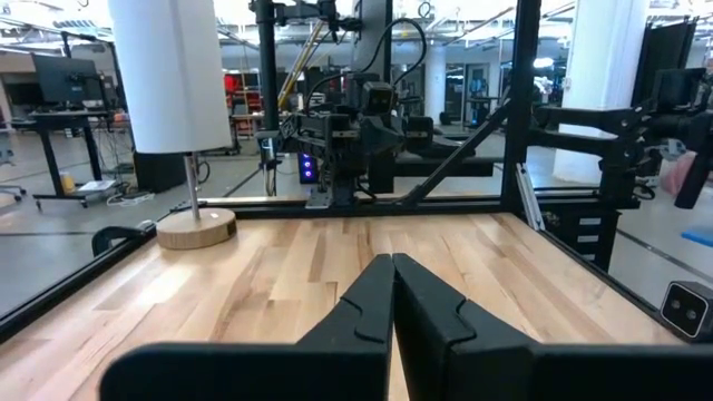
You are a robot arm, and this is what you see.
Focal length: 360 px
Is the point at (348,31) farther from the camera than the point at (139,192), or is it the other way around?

the point at (139,192)

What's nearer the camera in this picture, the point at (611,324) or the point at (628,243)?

the point at (611,324)

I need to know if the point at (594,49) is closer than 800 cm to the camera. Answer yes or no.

yes

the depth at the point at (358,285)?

~8 cm

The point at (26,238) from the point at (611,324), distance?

~382 cm

